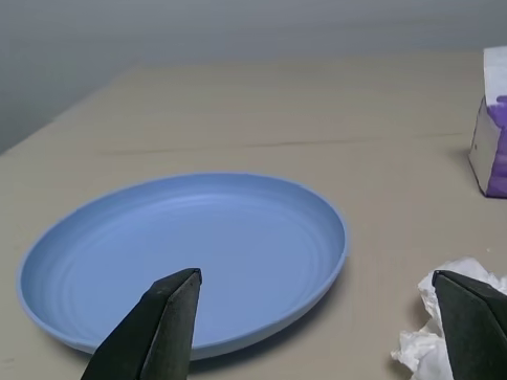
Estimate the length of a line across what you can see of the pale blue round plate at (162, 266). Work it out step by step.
Actual span ~ 17.8 cm
Edge pixels: (21, 266), (343, 266)
Span in pixels = 343 - 21 = 322 px
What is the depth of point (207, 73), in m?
0.876
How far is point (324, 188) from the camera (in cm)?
35.3
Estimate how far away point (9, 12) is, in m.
1.232
